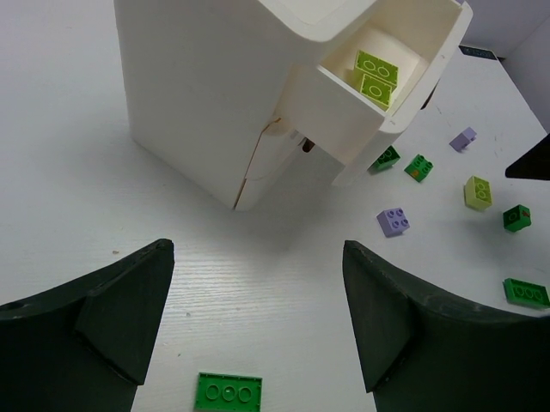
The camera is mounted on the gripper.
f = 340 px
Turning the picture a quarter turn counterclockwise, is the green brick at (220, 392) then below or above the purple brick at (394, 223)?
Below
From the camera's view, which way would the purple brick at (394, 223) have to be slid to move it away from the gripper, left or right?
Right
